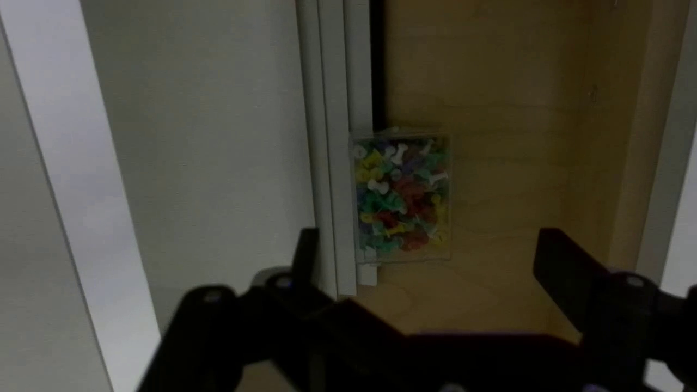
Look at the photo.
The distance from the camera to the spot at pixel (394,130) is 0.283 metres.
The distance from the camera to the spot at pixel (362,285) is 0.337 metres.
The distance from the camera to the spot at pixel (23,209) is 0.178 metres.
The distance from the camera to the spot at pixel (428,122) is 0.279 metres.
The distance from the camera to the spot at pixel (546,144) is 0.266 metres.
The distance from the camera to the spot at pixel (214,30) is 0.270 metres.
